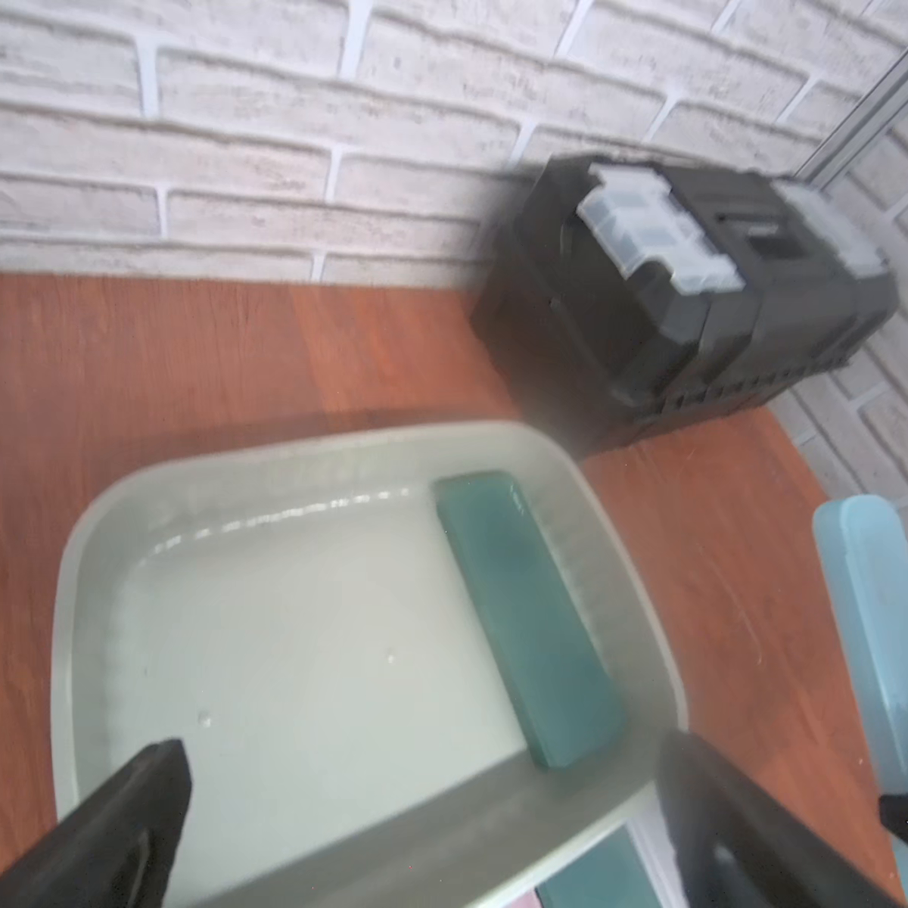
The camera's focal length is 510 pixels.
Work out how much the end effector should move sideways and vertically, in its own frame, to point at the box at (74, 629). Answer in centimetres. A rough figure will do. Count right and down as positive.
[-17, 9]

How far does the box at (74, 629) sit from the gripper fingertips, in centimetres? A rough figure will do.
23

